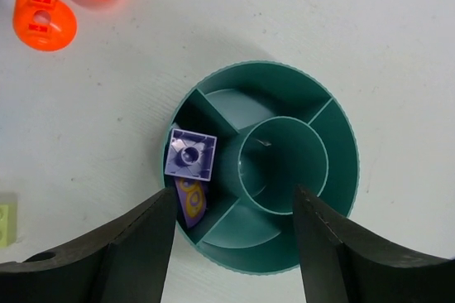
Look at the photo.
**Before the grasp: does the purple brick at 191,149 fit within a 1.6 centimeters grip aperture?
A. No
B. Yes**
A

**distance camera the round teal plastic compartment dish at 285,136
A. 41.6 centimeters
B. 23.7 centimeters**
B

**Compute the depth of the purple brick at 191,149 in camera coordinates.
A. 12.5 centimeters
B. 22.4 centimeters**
B

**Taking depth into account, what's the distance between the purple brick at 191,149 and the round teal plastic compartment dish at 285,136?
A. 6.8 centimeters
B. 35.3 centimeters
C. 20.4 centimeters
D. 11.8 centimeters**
A

